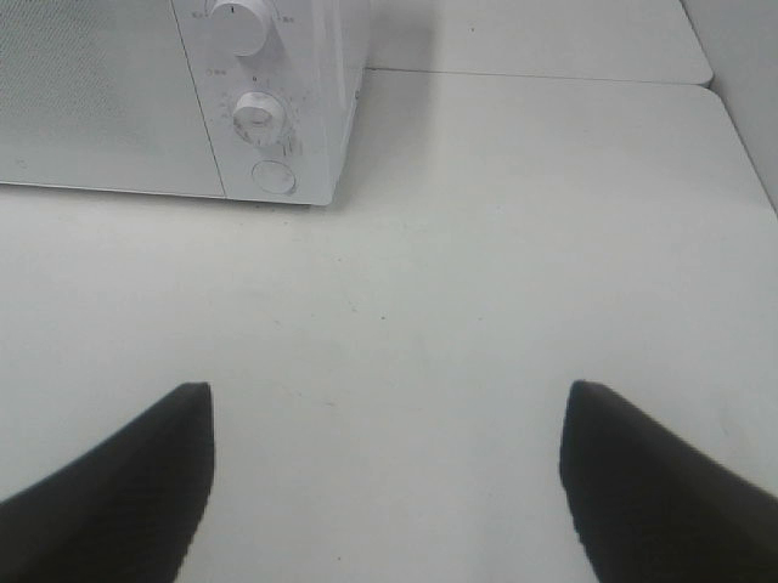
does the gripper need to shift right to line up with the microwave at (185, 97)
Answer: No.
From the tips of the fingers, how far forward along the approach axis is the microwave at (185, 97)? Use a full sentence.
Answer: The gripper's remaining advance to be level with the microwave at (185, 97) is 14.6in.
